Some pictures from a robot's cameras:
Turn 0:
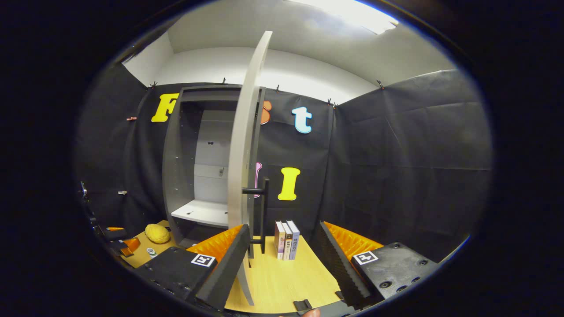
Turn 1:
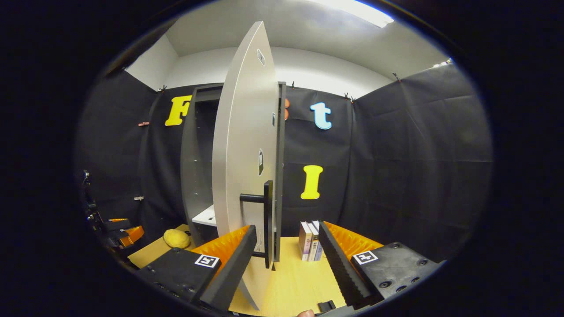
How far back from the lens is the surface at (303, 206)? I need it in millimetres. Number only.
1165
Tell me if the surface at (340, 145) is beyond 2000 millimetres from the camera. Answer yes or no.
No
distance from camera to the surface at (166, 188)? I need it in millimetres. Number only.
881
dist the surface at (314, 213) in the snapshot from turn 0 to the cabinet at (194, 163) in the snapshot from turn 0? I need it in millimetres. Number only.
1213
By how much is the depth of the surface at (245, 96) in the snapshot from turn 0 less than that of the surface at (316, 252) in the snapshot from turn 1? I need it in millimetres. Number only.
453
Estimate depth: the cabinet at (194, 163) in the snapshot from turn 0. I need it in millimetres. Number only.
849
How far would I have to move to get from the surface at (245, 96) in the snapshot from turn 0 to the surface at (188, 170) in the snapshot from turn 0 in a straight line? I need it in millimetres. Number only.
838
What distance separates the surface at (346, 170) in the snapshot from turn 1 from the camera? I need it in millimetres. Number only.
1279
